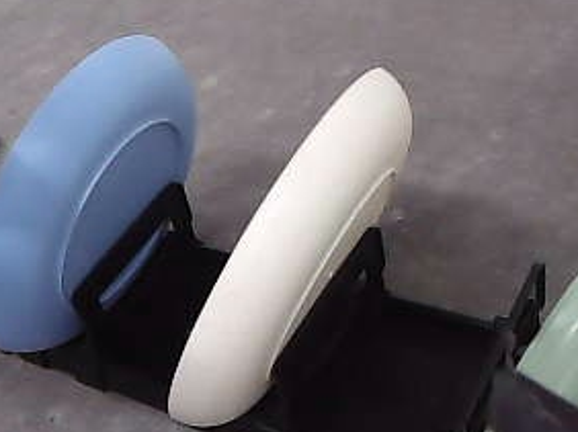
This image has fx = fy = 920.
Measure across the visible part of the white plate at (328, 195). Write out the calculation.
Real size ≈ 17.2 cm
Opposite edges: (182, 421), (400, 86)
Apparent size = sqrt((400 - 182)^2 + (421 - 86)^2) = 400 px
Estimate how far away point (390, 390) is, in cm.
49.0
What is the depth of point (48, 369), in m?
0.577
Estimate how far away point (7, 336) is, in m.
0.497
